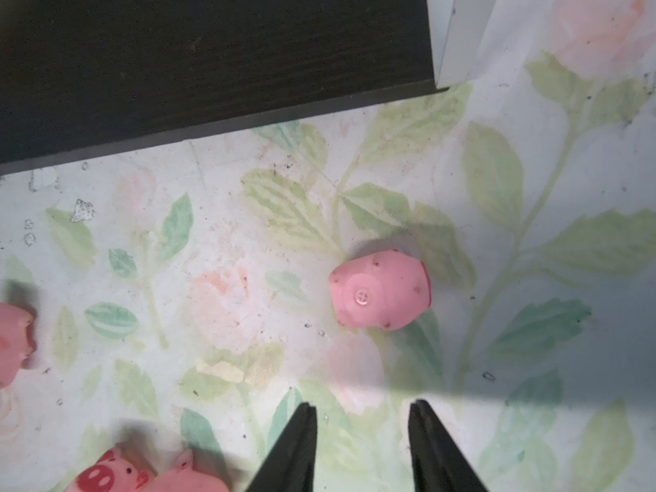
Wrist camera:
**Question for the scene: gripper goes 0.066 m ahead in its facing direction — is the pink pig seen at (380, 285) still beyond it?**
No.

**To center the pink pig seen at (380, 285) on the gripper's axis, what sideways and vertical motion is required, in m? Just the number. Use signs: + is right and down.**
[0.010, -0.028]

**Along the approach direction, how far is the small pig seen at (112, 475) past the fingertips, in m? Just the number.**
0.016

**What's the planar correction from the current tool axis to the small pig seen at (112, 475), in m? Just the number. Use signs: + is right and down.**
[-0.125, 0.070]

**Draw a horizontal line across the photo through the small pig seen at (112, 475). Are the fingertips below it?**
No.

